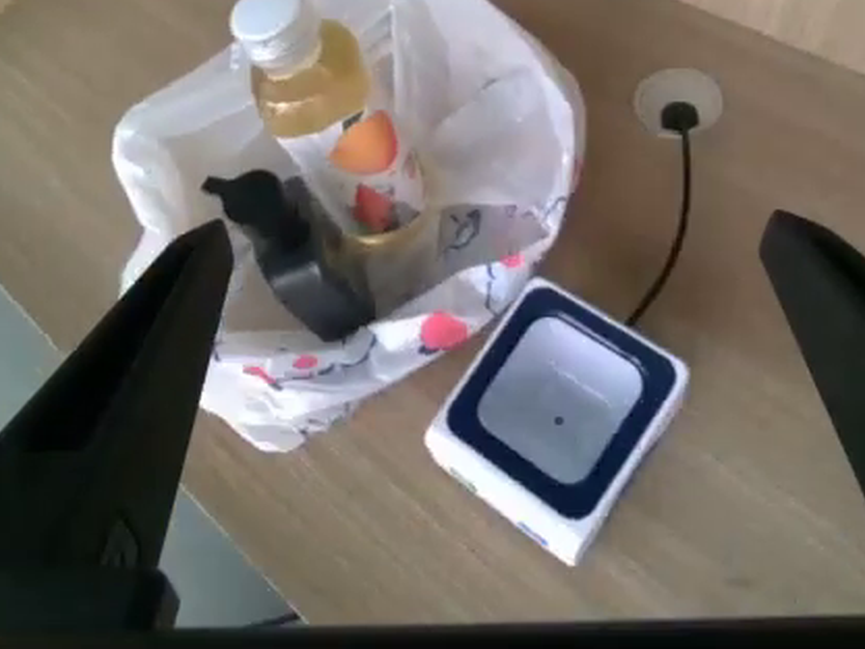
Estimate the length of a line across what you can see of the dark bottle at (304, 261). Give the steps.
Real size ≈ 10.6 cm
Opposite edges: (245, 173), (352, 331)
Size in pixels = √((352 - 245)² + (331 - 173)²) = 191 px
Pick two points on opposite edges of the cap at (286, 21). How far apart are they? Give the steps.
Real size ≈ 3.8 cm
Opposite edges: (245, 49), (312, 4)
Size in pixels = √((312 - 245)² + (49 - 4)²) = 81 px
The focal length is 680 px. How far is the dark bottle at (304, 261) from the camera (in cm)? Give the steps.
Depth = focal length × real size / size in pixels = 680 × 10.6 / 191 = 37.7 cm
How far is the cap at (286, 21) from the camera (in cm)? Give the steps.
Depth = focal length × real size / size in pixels = 680 × 3.8 / 81 = 31.9 cm
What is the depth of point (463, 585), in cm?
36.4
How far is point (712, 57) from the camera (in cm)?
48.4
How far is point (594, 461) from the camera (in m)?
0.32
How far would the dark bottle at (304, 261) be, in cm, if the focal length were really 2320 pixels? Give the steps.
Depth = focal length × real size / size in pixels = 2320 × 10.6 / 191 = 128.8 cm
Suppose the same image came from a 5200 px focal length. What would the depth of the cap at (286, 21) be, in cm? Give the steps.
Depth = focal length × real size / size in pixels = 5200 × 3.8 / 81 = 244.0 cm
